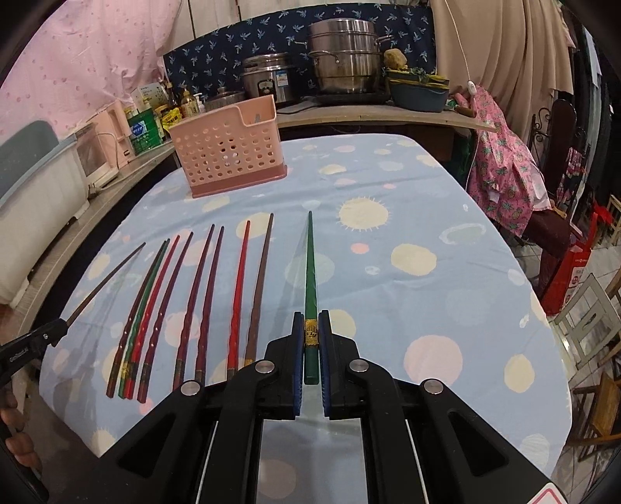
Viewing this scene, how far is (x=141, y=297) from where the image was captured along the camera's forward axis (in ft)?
0.788

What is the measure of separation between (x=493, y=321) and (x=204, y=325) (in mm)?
262

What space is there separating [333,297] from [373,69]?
0.902 meters

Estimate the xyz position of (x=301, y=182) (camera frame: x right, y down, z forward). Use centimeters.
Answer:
(-1.7, -12.3, 36.2)

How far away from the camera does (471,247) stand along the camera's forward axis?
22.4 centimetres

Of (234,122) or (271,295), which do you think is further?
(234,122)

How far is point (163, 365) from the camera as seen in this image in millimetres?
176

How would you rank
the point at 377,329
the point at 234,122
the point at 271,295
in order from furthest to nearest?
the point at 234,122, the point at 271,295, the point at 377,329

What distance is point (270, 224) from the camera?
298 mm

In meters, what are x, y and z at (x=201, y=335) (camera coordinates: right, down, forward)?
(-0.101, 0.068, 0.195)

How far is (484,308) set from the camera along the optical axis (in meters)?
0.172

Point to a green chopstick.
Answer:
(309, 279)

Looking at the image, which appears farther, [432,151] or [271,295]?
[432,151]

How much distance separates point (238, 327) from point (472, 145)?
0.983 m

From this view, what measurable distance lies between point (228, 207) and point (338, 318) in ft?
0.792

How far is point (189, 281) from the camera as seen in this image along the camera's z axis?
0.248m

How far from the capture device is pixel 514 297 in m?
0.170

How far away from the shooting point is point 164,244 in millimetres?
310
